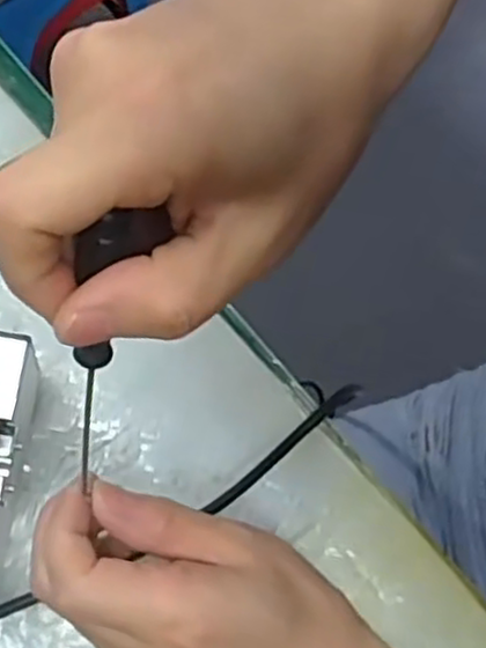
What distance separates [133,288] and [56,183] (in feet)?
0.11

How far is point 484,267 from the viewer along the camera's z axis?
1.33m

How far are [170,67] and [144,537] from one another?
176 millimetres

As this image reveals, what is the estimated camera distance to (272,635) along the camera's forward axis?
0.29 m

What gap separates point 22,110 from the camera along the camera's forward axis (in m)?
0.49

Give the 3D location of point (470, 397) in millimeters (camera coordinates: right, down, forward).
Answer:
(164, 53, 625)

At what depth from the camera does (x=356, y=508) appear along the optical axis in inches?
17.90

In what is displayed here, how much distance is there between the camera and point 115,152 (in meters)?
0.18

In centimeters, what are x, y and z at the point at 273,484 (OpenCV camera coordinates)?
(1.5, 8.7, 44.8)

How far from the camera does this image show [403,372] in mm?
1290

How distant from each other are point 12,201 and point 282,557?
18.5 cm

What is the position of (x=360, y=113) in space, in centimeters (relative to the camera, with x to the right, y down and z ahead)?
(3.0, -5.6, 22.1)

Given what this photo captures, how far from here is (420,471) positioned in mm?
622

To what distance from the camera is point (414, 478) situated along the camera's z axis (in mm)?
619

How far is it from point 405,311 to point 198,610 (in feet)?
3.46

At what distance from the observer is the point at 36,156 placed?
17.9cm
